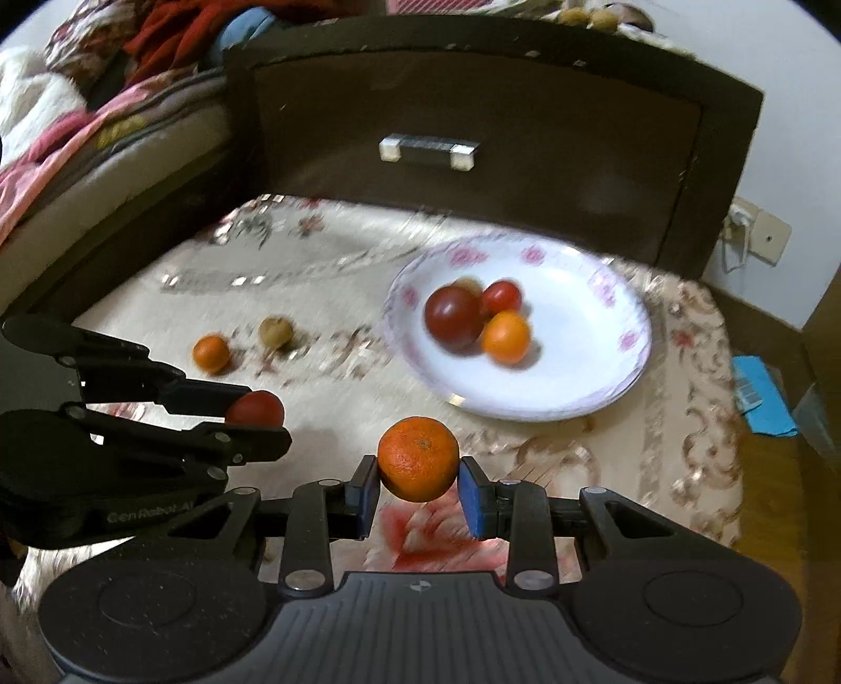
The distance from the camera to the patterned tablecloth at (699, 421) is 21.6 cm.
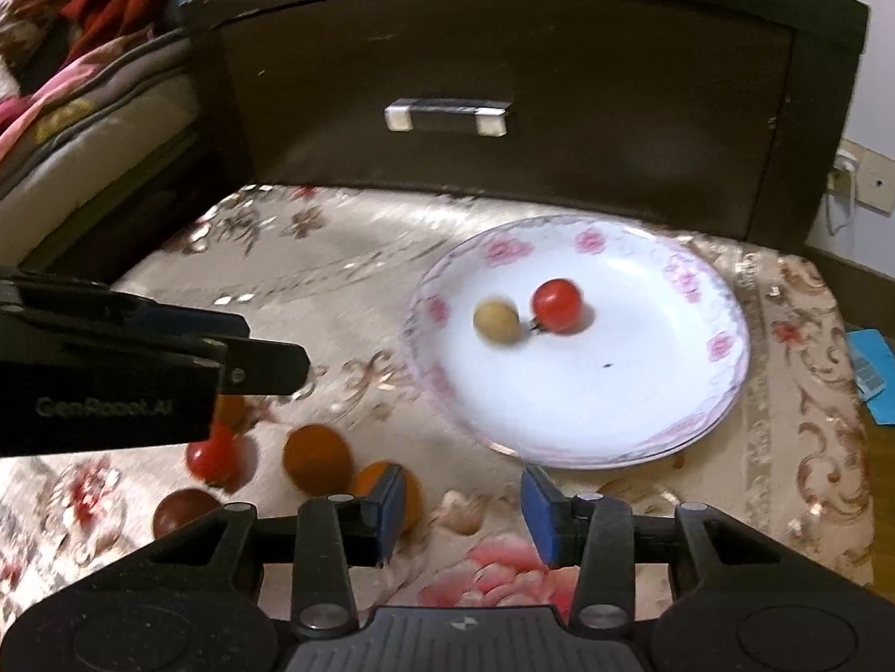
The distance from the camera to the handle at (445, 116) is 30.0 cm.
